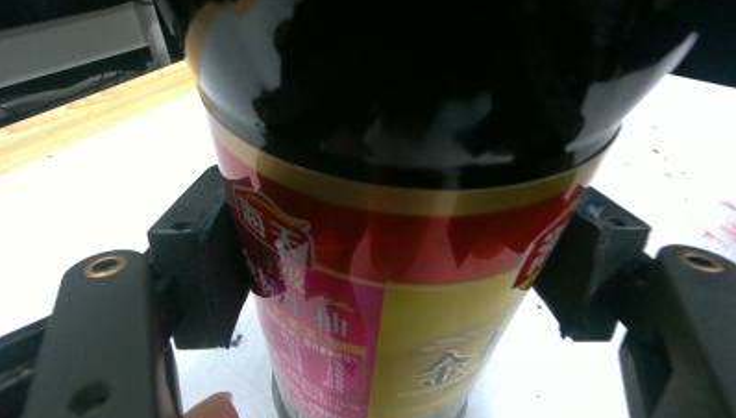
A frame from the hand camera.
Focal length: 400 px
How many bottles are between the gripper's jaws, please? Just one bottle.
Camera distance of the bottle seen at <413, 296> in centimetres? 6.7 centimeters
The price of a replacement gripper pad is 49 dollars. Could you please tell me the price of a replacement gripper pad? 49 dollars.
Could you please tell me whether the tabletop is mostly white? Yes, it is.
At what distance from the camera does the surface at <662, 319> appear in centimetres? 6.8 centimeters
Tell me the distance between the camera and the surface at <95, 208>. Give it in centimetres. 25.3 centimeters
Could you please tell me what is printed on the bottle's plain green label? The label isn't plain green; it is red, pink and yellow with Chinese characters on it.
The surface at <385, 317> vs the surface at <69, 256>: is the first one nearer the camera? Yes
